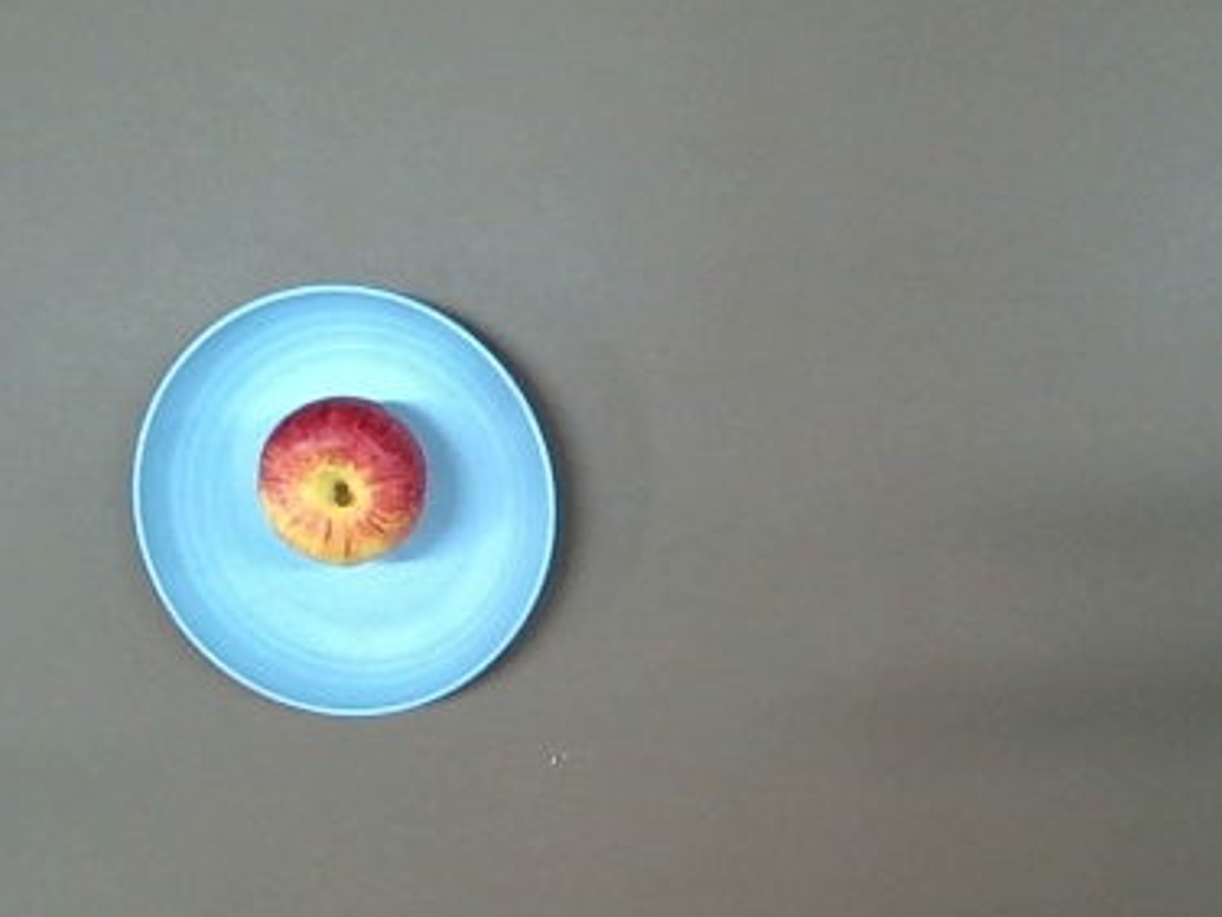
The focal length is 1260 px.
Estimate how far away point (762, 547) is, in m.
0.600
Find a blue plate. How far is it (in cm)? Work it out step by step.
Location: (385, 635)
Opposite edges: (344, 287), (344, 713)
Span in pixels = 713 - 287 = 426 px
Real span ~ 19.9 cm
Distance = focal length * real span / span in pixels = 1260 * 19.9 / 426 = 58.9 cm
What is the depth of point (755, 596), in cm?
60.4
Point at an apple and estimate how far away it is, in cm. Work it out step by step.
Location: (339, 466)
Opposite edges: (258, 481), (424, 481)
Span in pixels = 424 - 258 = 166 px
Real span ~ 7.0 cm
Distance = focal length * real span / span in pixels = 1260 * 7.0 / 166 = 53.1 cm
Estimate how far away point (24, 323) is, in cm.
59.9
